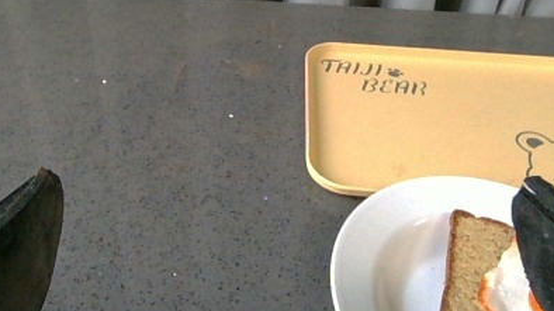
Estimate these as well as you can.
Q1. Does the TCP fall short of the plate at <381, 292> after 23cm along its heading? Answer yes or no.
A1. no

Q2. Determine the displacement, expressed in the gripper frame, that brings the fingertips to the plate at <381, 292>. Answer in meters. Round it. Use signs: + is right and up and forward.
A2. +0.08, -0.22, +0.16

